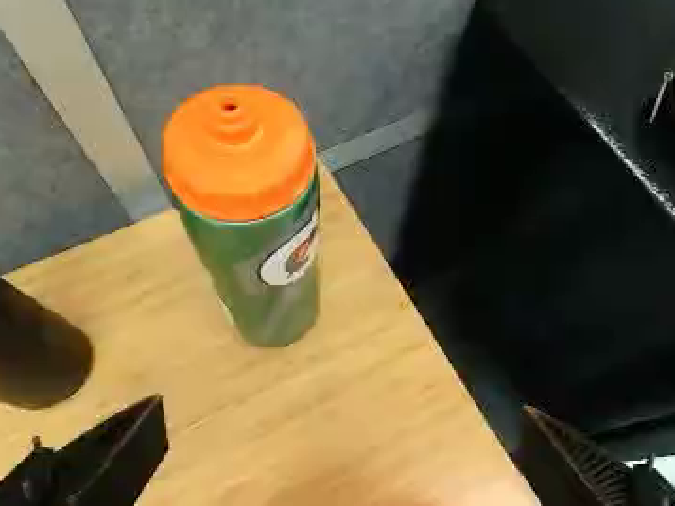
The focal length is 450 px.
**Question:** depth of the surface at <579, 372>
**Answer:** 18.9 inches

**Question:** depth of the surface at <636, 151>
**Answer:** 13.7 inches

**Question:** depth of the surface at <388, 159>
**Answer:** 23.5 inches

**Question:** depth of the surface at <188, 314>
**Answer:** 14.9 inches

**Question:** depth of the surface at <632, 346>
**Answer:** 15.5 inches

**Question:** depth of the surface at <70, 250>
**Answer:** 16.0 inches

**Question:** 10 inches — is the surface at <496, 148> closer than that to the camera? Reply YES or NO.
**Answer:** NO

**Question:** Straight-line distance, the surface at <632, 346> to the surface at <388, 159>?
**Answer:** 13.7 inches

